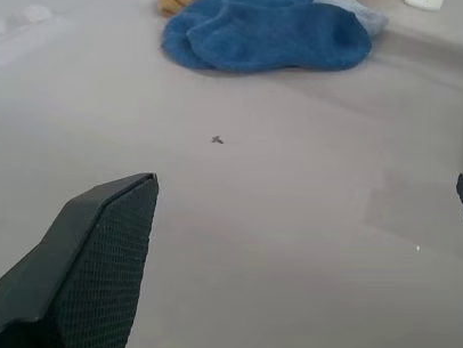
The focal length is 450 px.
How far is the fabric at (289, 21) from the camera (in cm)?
40.3
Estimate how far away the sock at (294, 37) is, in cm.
40.1
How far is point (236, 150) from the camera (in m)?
0.279
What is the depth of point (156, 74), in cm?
33.8
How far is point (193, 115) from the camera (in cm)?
30.2
